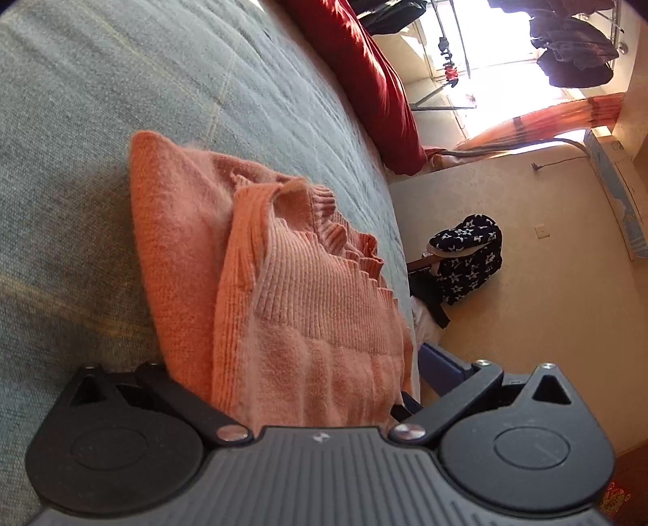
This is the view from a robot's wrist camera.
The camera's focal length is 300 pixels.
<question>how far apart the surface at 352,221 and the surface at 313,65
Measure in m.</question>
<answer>Roughly 0.303 m.</answer>
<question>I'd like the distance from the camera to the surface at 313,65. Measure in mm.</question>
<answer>It's about 434 mm away.</answer>
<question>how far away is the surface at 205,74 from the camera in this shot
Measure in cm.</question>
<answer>I'd say 16.2 cm.</answer>
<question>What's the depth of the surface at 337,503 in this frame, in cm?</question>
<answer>Depth: 4.1 cm.</answer>
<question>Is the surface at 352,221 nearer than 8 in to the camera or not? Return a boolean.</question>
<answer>False</answer>
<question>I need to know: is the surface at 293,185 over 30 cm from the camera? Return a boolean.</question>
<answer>False</answer>
